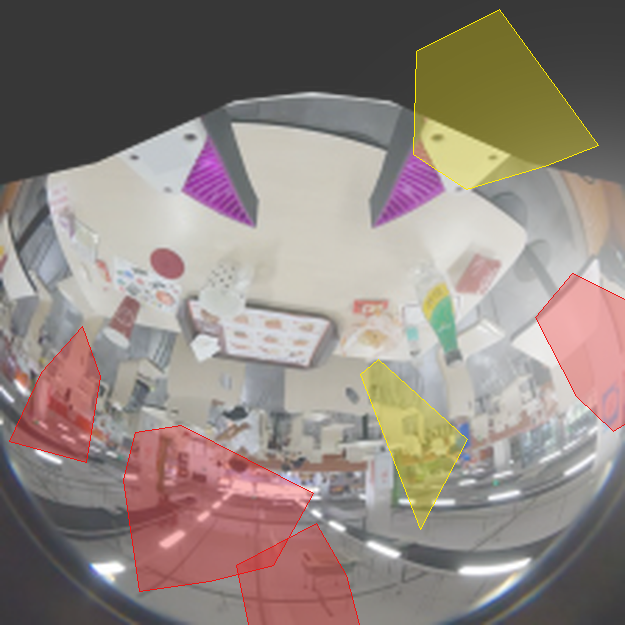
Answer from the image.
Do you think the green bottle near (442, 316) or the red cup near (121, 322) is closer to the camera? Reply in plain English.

The nearer one is the green bottle.

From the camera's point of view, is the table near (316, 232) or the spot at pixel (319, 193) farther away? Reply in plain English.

The table near (316, 232) is the more distant one.

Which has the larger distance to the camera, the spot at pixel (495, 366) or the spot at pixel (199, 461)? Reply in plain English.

Farther: the spot at pixel (199, 461)

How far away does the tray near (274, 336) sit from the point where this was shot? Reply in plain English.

Maybe 26.3 inches.

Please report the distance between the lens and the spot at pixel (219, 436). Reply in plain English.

Around 86.2 inches.

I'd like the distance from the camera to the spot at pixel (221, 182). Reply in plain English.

3.7 inches.

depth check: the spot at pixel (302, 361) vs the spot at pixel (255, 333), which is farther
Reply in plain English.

Farther: the spot at pixel (302, 361)

